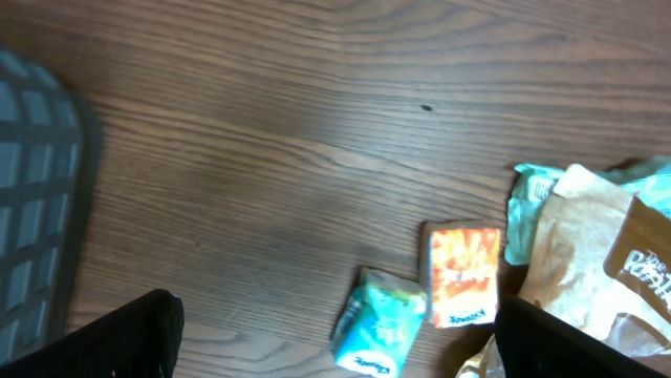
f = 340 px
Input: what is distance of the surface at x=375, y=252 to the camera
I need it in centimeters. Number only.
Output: 26.9
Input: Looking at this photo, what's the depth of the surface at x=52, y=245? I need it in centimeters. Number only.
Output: 21.0
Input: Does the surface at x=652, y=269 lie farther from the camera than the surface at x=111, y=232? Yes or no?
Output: no
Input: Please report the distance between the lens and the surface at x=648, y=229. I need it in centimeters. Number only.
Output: 21.7
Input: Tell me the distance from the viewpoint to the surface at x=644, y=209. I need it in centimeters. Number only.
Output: 22.4
